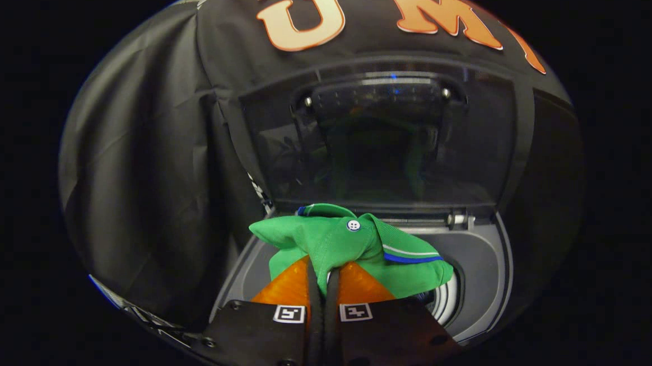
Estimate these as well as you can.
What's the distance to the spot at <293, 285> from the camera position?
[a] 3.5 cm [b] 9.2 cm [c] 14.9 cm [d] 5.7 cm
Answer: [b] 9.2 cm
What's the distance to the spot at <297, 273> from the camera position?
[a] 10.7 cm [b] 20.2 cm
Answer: [a] 10.7 cm
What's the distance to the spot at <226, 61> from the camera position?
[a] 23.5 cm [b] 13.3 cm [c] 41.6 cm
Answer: [c] 41.6 cm
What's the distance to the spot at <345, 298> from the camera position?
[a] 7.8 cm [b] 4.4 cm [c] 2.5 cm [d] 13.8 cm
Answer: [a] 7.8 cm
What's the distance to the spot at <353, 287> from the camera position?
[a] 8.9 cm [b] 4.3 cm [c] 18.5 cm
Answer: [a] 8.9 cm
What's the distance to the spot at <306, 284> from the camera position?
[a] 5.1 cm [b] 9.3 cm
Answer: [b] 9.3 cm
